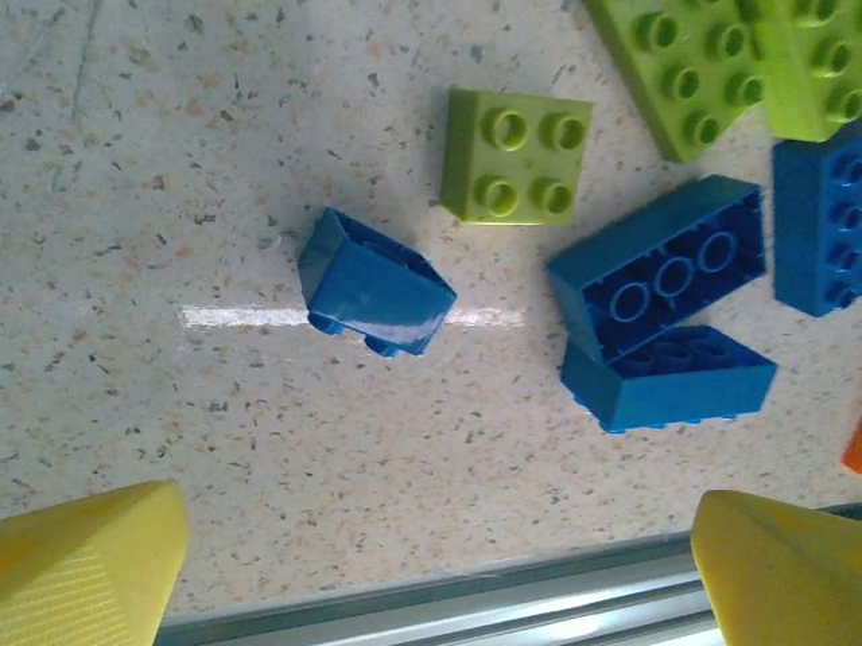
Image question: is the small blue brick seen at (375, 283) up or down from the green two-by-two brick seen at (516, 155)? down
If the robot picked up the green two-by-two brick seen at (516, 155), which horizontal direction would it need to carry it to reach the small blue brick seen at (375, 283)? left
Assess: does a 6.1 inches forward motion of the gripper take the fingertips past the green two-by-two brick seen at (516, 155)? (Y/N) Y
